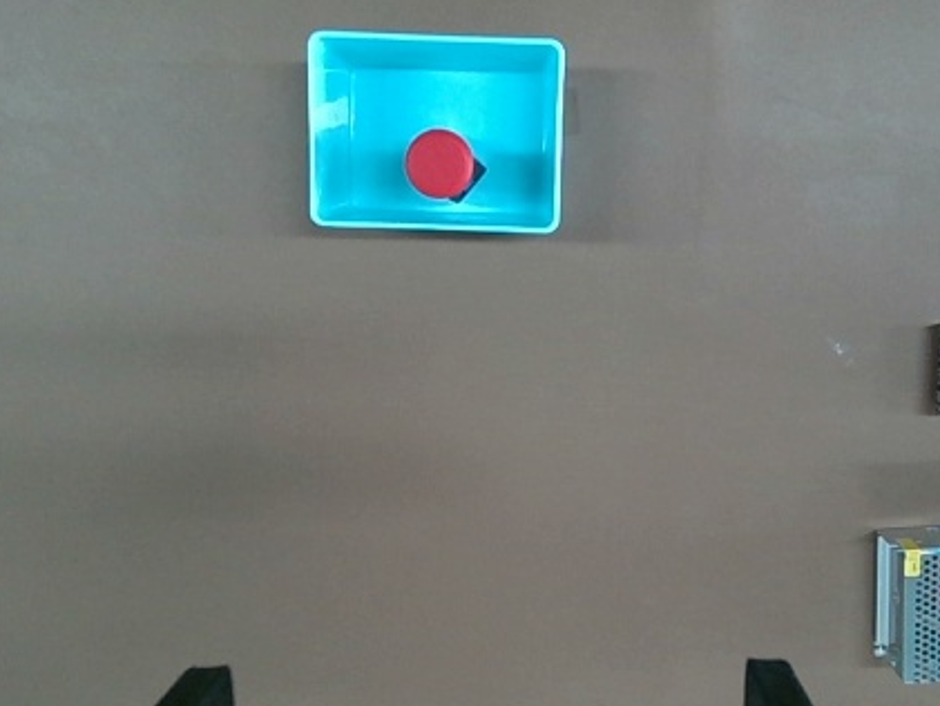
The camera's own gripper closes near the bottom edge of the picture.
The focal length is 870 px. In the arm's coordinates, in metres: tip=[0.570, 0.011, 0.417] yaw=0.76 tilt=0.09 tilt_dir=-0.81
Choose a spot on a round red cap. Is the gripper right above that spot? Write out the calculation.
Round red cap: pixel (440, 157)
Going straight down, the gripper lands at: (534, 333)
Gap right in the picture ≈ -0.049 m
Gap up in the picture ≈ 0.113 m
Picture right, in the arm's axes = (cos(yaw), sin(yaw)) = (cos(0.76), sin(0.76)) = (0.725, 0.689)
Picture up, in the arm's axes = (-sin(yaw), cos(yaw)) = (-0.689, 0.725)
Move = gap right × picture right + gap up × picture up = -0.049 × (0.725, 0.689) + 0.113 × (-0.689, 0.725) = (-0.113, 0.048) m
Target = tip + move = (0.570, 0.011) + (-0.113, 0.048) = (0.457, 0.059) m
Distance to move = √((-0.113)² + 0.048²) = 0.123 m
Lined up (within 0.02 m)? 0.123 ≥ 0.02, so no
